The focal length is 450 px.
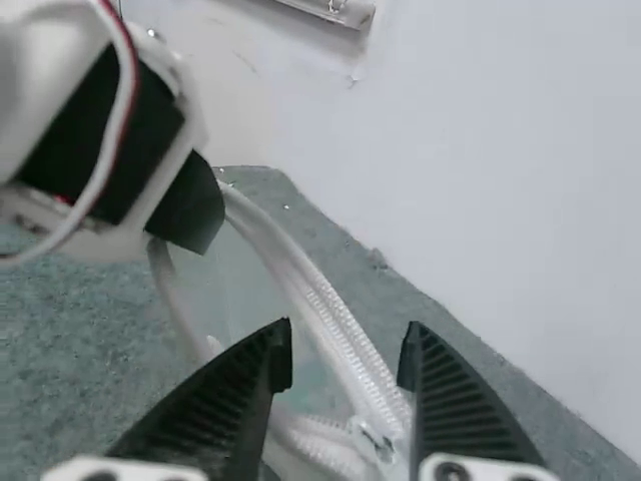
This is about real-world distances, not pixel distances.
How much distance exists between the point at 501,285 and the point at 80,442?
1.265ft

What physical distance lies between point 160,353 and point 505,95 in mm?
382

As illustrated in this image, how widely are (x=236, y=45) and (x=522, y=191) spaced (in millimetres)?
540

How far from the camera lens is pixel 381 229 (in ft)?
1.861

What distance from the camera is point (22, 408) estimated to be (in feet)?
0.881

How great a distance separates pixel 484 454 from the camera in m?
0.080

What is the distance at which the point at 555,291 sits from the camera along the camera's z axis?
426mm

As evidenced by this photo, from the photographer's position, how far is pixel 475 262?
481mm

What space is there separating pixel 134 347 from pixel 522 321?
0.355 metres

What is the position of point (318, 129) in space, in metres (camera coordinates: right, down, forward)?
(-0.014, -0.155, 0.629)

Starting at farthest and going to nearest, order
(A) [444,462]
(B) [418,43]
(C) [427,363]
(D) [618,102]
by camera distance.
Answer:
(B) [418,43]
(D) [618,102]
(C) [427,363]
(A) [444,462]

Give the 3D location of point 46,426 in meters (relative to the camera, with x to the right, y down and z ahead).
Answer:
(-0.165, 0.108, 0.264)

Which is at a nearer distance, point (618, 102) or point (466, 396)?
point (466, 396)

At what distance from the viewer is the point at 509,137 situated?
43.8 cm

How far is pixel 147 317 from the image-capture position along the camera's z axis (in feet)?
1.153

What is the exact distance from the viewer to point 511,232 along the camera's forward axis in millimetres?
449

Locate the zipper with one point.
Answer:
[337, 312]

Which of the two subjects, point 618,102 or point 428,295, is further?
point 428,295
